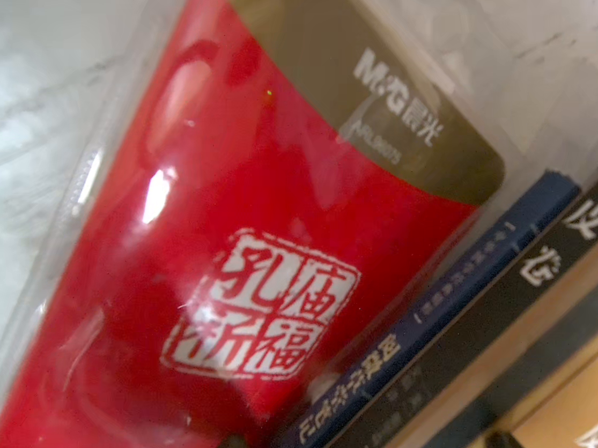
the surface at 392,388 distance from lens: 7.8 centimeters
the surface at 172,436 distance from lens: 9.2 centimeters
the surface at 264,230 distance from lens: 7.4 centimeters
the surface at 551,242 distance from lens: 6.4 centimeters
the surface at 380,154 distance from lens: 7.4 centimeters
